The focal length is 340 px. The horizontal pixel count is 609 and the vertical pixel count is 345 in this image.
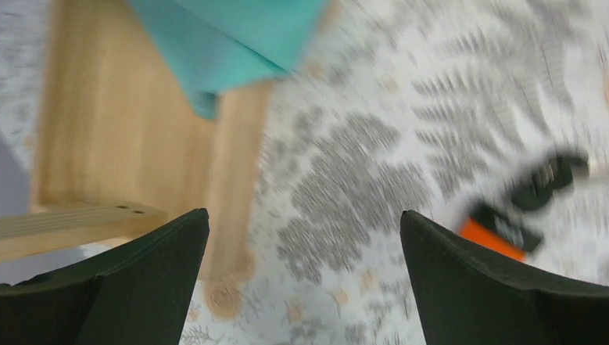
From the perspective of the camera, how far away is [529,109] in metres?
0.23

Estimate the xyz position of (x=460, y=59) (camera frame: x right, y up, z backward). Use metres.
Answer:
(0.115, 0.084, -0.246)

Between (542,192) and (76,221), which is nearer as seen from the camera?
(542,192)

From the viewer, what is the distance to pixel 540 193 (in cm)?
21.8

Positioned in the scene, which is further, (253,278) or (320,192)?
(253,278)

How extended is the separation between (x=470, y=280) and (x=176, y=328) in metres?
0.10

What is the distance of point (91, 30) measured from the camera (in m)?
0.37

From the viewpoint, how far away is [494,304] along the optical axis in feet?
0.24

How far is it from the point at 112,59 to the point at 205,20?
0.19 metres

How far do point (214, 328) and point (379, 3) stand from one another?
335 millimetres

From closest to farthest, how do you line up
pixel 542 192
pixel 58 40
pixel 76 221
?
pixel 542 192 → pixel 76 221 → pixel 58 40

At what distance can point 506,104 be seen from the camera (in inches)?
9.26

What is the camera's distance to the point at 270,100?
306 mm

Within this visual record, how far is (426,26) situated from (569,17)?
9.1cm

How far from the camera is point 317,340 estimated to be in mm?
294

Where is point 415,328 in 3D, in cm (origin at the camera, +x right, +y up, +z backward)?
(8.8, -12.3, -26.2)

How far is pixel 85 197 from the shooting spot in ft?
1.27

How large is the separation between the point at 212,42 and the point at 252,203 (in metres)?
0.14

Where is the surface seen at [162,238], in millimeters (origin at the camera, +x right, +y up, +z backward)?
(-45, -21, -107)

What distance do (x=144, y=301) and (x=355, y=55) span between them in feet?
0.79

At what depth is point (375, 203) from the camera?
272 mm

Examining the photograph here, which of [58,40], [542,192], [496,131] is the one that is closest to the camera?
[542,192]
